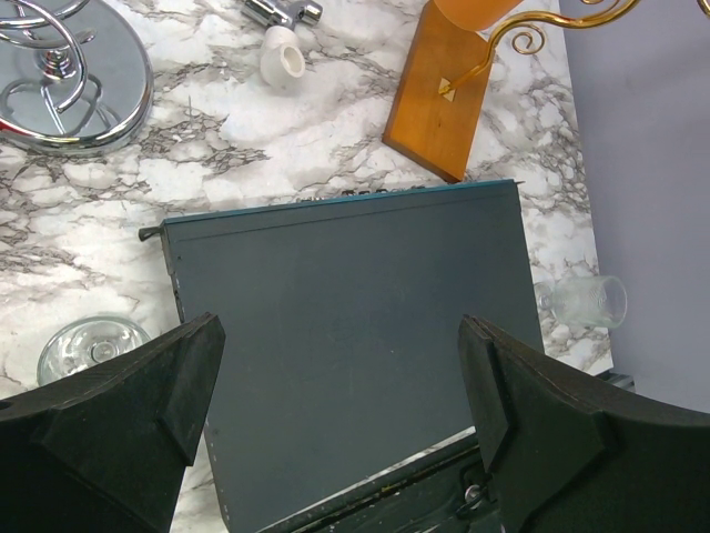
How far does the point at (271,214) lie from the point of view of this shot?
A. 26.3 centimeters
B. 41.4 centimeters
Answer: B
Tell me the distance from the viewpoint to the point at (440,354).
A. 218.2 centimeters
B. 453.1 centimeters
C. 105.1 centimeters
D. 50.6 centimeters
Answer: D
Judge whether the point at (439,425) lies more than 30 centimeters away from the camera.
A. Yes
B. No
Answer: A
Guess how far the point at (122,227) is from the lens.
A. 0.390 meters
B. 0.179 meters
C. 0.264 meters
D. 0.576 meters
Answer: A
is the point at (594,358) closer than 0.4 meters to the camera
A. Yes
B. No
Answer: B
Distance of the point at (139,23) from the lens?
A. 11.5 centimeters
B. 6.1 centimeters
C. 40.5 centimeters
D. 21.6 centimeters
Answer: C
